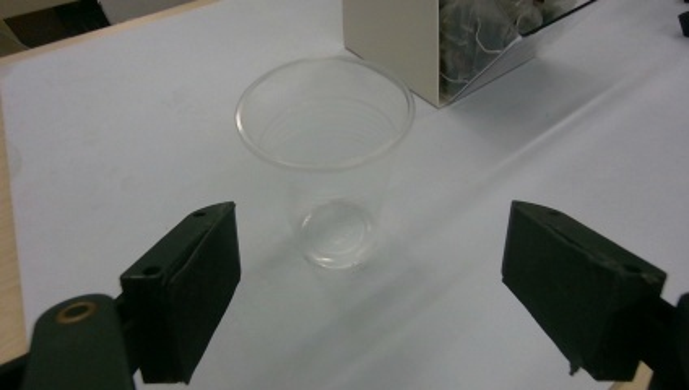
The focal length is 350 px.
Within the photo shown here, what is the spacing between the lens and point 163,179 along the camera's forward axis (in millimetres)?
244

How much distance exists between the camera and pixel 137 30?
38.6cm

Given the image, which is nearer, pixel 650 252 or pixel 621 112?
pixel 650 252

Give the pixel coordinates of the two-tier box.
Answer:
[423,49]

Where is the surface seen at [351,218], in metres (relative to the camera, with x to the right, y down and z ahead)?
(0.006, 0.015, 0.218)

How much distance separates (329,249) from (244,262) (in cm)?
4.9

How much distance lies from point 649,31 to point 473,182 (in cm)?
28.7

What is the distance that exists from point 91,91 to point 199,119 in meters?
0.12

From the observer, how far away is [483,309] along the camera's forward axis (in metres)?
0.18

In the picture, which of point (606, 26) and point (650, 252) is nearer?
point (650, 252)

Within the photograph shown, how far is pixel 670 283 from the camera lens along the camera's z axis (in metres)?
0.19

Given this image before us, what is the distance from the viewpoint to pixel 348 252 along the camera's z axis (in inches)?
8.02

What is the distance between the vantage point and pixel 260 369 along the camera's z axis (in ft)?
0.55

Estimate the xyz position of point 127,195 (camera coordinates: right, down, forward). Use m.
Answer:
(-0.145, 0.001, 0.236)

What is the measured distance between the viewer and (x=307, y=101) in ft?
0.56

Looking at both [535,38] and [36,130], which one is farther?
[36,130]

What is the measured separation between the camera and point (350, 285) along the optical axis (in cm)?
19.2

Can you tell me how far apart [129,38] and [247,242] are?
308mm
